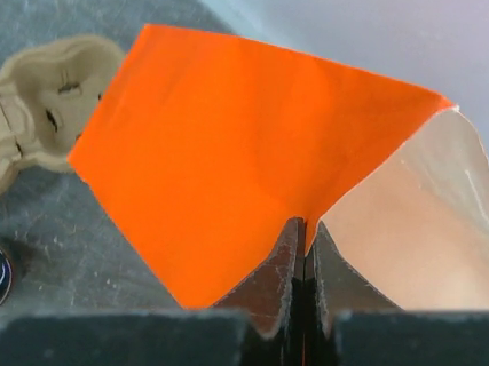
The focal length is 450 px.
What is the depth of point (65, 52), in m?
0.373
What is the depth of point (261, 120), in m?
0.177
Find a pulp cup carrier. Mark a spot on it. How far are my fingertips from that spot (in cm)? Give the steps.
Where the fingertips would meet: at (306, 231), depth ≈ 14.9 cm
Pulp cup carrier: at (16, 117), depth ≈ 34.5 cm
Forward = object depth - fingertip depth = 34.5 - 14.9 = 19.6 cm
Right of the fingertips ≈ -22.8 cm
Down from the fingertips ≈ -6.1 cm
Distance = sqrt(forward^2 + right^2 + down^2) = sqrt(19.6^2 + (-22.8)^2 + (-6.1)^2) = 30.7 cm
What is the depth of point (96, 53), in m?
0.388
